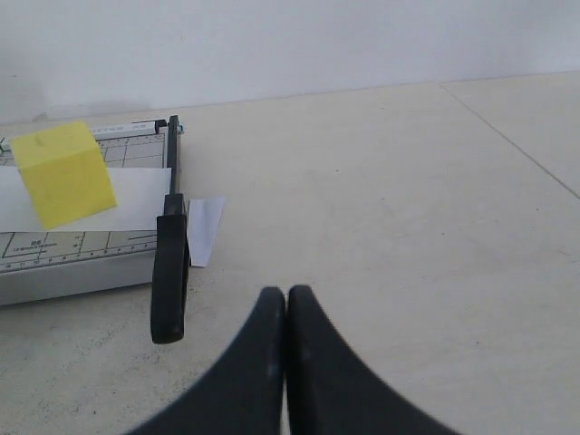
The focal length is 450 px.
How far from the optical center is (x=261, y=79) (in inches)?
25.31

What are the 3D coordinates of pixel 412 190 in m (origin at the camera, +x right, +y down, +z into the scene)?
(0.127, -0.008, 0.459)

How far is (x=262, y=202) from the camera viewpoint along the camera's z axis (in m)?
0.453

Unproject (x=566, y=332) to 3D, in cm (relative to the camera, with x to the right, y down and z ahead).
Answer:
(19.3, 9.3, 31.3)

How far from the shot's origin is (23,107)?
61.7cm

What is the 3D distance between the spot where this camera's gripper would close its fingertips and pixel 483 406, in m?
0.215

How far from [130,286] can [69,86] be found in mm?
371

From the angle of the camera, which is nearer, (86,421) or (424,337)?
(86,421)

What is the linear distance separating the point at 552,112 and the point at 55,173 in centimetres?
58.5

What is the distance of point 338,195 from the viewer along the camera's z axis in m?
0.457

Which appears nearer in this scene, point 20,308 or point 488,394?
point 488,394

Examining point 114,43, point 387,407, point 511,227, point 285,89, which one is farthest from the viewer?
point 285,89

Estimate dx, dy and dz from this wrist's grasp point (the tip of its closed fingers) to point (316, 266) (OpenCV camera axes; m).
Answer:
(0.024, 0.026, 0.256)

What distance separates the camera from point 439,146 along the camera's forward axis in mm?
530

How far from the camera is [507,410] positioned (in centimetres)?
26.9

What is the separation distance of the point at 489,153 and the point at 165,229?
1.237 feet

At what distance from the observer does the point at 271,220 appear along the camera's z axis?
1.408 ft

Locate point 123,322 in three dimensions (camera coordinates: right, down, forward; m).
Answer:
(-0.124, 0.093, 0.338)

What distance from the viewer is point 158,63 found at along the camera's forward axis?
608 millimetres

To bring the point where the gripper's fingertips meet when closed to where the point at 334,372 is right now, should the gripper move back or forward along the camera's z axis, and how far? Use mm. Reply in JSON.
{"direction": "back", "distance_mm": 44}

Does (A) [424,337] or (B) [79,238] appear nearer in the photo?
(A) [424,337]

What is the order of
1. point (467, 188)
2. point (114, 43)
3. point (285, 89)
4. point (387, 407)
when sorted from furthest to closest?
point (285, 89)
point (114, 43)
point (467, 188)
point (387, 407)

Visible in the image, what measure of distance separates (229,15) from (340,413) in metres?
0.591

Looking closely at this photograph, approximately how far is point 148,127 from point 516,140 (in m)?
0.428

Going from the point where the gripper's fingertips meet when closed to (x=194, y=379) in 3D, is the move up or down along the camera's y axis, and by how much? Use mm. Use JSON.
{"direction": "down", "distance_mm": 87}

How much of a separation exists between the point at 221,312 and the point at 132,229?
101 millimetres

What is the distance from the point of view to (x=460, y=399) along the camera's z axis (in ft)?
0.909
